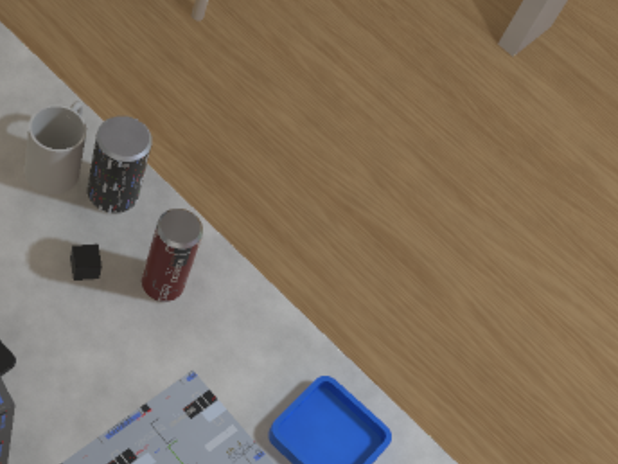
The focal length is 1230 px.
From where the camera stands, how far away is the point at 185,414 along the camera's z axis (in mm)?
1399

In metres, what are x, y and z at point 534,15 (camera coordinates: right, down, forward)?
(0.490, -0.474, 2.736)

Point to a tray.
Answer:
(329, 436)

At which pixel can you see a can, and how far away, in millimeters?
[171, 254], 1372 millimeters

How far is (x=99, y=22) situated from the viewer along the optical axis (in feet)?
8.541

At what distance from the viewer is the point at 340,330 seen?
7.723 ft

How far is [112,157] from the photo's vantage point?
1.415 metres

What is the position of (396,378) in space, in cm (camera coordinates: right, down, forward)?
(16.2, 27.5, 232.9)

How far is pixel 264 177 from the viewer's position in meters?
2.498

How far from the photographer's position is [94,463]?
1.340m

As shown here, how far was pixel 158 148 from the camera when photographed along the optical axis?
8.101 feet

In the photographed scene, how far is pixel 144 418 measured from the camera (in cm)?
138.3
